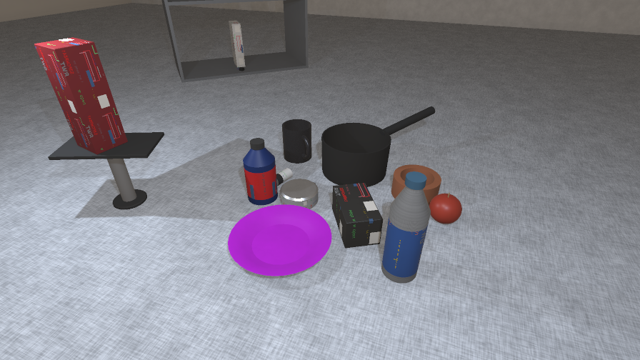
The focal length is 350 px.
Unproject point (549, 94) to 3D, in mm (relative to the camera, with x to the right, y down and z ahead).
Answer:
(917, -341, 1382)

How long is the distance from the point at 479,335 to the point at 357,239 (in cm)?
24.8

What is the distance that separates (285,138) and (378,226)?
0.38m

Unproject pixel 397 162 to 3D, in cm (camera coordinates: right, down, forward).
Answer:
(20.9, -4.7, 93.3)

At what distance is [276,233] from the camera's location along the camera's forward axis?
0.69m

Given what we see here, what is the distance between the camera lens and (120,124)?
68.7cm

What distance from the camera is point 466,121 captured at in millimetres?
1158

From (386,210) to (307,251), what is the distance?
0.21 meters

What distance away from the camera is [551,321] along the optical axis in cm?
53.3

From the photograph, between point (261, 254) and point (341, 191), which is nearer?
point (261, 254)

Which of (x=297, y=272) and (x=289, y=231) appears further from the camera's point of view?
(x=289, y=231)

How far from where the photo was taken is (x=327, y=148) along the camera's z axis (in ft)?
2.67

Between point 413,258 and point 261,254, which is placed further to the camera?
point 261,254

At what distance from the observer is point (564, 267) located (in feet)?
2.05

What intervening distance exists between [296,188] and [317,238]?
0.464 feet

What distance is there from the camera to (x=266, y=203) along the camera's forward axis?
775 millimetres

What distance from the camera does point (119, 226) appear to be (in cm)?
71.2

